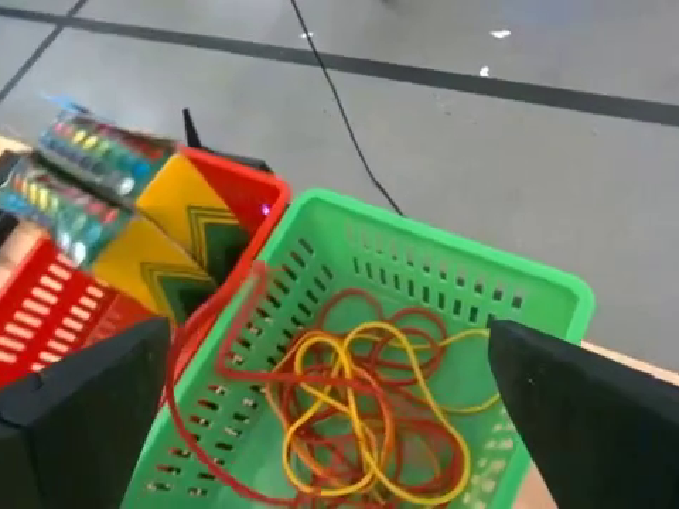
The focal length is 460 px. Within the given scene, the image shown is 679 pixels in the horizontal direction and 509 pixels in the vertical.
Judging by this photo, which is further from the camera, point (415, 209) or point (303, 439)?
point (415, 209)

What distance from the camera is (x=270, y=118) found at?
5.486 ft

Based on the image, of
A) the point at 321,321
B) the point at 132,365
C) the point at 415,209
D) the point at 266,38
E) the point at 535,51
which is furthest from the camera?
the point at 266,38

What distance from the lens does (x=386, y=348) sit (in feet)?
0.679

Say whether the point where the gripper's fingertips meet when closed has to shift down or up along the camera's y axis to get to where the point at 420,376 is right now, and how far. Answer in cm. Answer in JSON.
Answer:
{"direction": "down", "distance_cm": 2.9}

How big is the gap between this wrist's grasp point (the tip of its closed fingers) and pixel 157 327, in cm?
4.2

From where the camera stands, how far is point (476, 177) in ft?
4.512

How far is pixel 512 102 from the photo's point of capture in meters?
1.465

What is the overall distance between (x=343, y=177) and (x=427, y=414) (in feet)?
4.348

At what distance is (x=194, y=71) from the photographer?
6.247ft

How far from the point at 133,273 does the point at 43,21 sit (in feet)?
10.108

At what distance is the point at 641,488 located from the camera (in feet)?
0.232

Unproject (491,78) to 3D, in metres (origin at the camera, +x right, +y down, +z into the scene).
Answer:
(0.485, -0.567, 1.526)

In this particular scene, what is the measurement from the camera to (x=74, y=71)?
213.2cm

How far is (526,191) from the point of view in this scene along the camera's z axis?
1319 mm

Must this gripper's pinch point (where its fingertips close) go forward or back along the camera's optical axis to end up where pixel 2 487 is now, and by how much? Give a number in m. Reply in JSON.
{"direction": "back", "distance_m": 0.059}

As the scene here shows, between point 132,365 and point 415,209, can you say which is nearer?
point 132,365

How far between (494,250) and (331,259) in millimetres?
79

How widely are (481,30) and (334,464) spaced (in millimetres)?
1749

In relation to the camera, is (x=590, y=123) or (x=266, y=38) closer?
(x=590, y=123)

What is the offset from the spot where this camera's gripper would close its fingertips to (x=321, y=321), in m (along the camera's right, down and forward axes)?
(-0.009, 0.013, 0.110)

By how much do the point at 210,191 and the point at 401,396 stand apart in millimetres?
115

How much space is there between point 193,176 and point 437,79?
5.110ft

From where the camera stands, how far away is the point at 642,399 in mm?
72

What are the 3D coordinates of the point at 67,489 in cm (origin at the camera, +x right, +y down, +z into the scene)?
(-4.1, 3.5, 6.4)

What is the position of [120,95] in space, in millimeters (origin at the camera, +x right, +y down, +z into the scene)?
(-976, -711, 1953)

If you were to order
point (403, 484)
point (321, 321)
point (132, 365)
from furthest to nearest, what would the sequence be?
point (321, 321) > point (403, 484) > point (132, 365)
